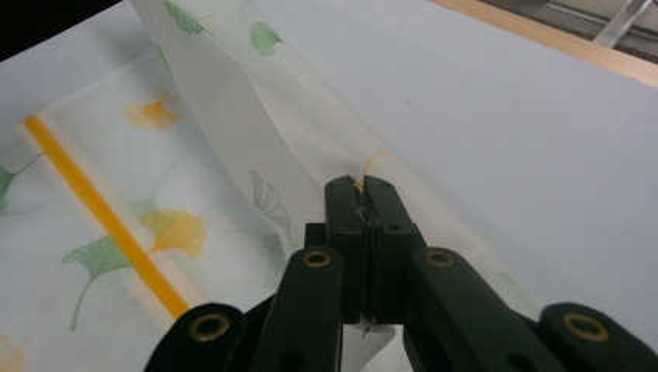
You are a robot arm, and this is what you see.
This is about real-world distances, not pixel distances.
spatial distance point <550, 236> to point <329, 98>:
0.180 m.
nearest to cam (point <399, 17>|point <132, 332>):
Point <132, 332>.
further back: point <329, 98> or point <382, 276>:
Point <329, 98>.
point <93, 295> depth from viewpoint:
0.206 m.
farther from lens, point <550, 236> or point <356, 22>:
Point <356, 22>.
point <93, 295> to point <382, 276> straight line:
0.205 m.
